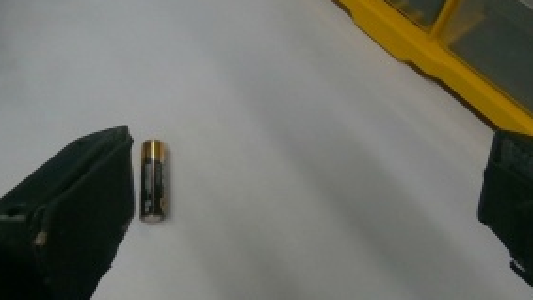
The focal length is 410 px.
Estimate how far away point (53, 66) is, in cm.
29.7
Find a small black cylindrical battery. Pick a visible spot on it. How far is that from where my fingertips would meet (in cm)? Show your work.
Where the fingertips would meet: pixel (297, 150), depth: about 11.2 cm
Small black cylindrical battery: pixel (153, 150), depth: about 24.9 cm
Forward = object depth - fingertip depth = 24.9 - 11.2 = 13.7 cm
Right of the fingertips: about -7.6 cm
Down from the fingertips: about 0.8 cm
Total distance = sqrt(forward^2 + right^2 + down^2) = sqrt(13.7^2 + (-7.6)^2 + 0.8^2) = 15.7 cm
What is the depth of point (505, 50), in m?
0.25
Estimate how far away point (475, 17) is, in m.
0.25
